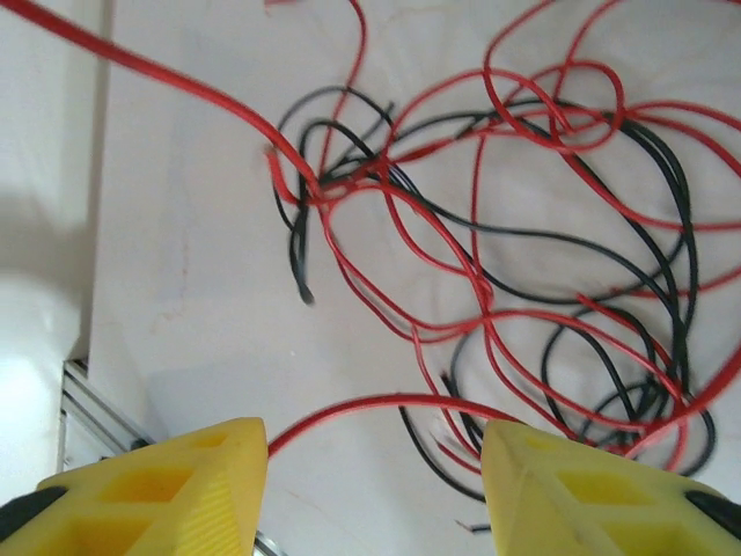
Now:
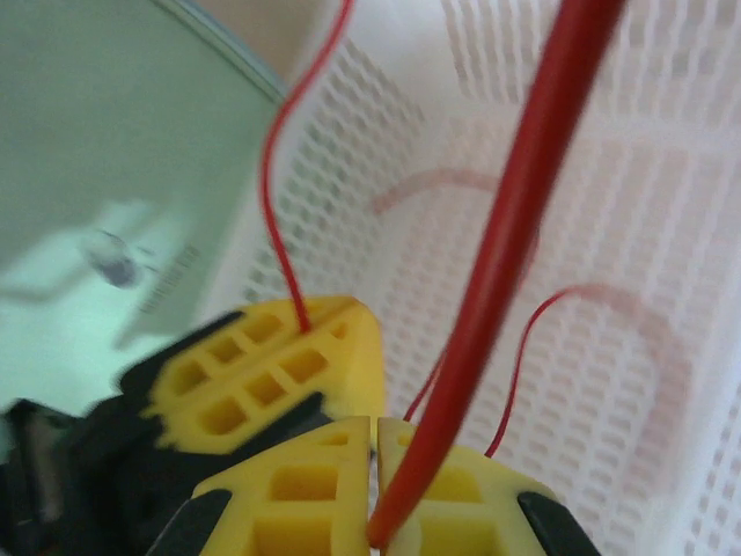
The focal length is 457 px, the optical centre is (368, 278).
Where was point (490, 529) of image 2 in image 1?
on the gripper
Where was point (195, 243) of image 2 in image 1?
out of view
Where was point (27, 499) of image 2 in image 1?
out of view
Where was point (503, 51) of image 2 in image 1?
out of view
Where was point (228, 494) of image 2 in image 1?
on the gripper
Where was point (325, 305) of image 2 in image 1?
moved
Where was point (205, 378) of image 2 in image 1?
out of view
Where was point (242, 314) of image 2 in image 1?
moved
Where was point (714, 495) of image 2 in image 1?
out of view
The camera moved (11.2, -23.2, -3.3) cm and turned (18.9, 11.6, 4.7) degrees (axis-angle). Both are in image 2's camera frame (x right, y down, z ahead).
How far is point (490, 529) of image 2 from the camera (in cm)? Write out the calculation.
In image 1: it moves with the camera, so can't triangulate
Depth ~ 5.8 cm
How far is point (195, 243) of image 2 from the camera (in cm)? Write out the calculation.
In image 1: out of view, so can't triangulate
Depth ~ 26.8 cm
